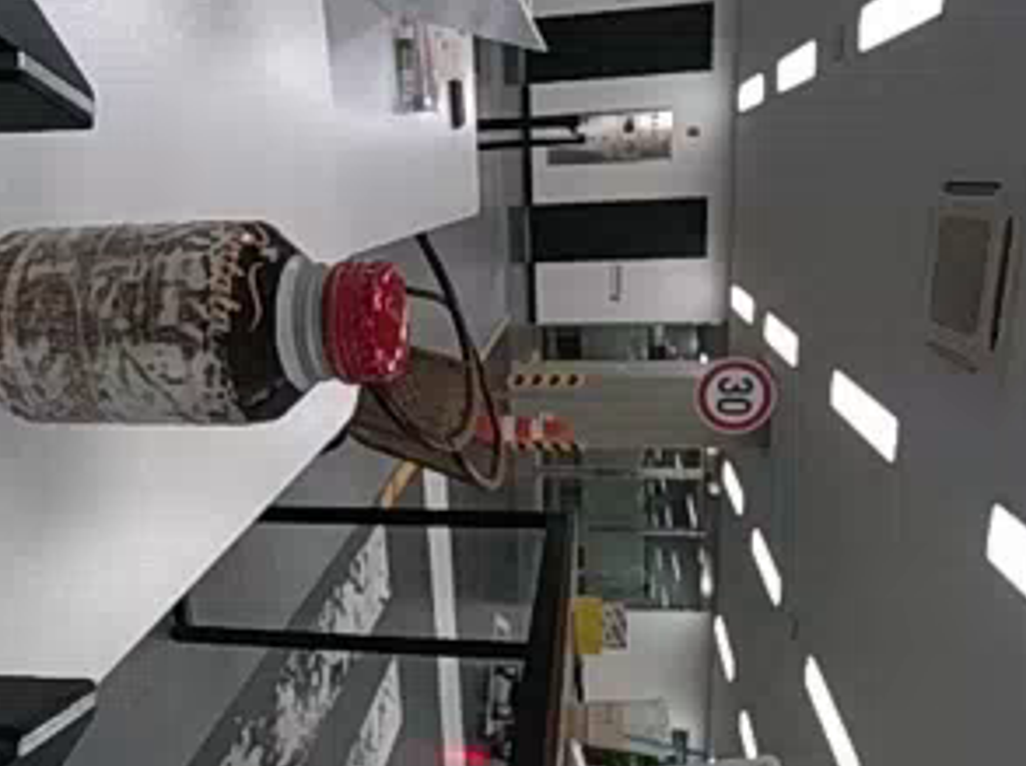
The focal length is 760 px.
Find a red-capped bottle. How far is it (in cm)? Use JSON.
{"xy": [134, 323], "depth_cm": 21.6}
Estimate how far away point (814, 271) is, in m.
5.65
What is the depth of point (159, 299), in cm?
21.5
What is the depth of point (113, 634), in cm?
30.9
